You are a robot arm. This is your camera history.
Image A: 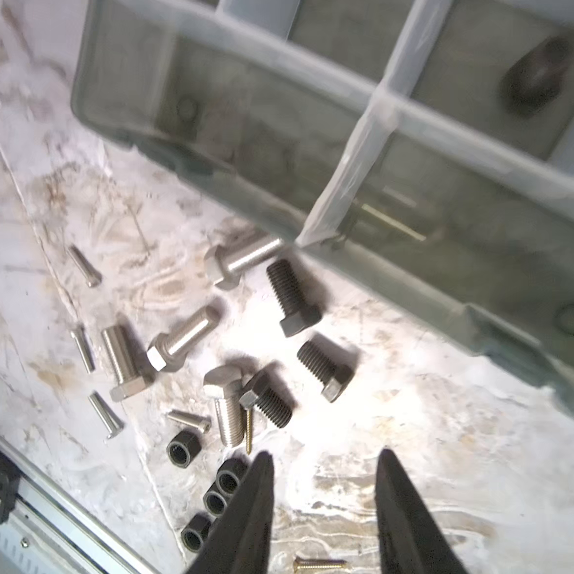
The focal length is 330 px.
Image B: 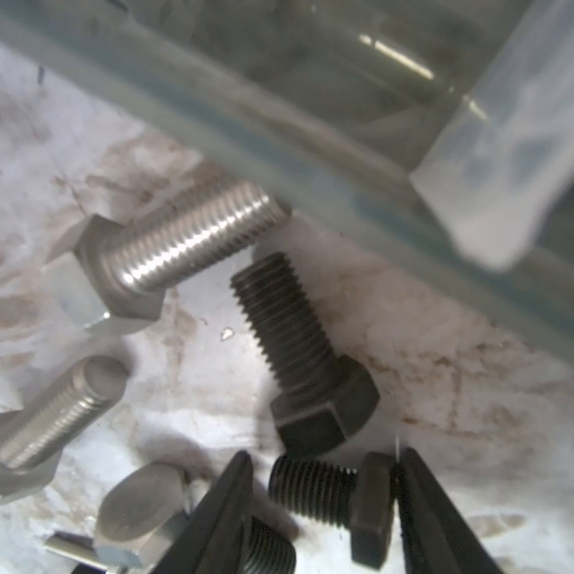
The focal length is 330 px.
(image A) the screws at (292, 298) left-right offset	1.7 cm left
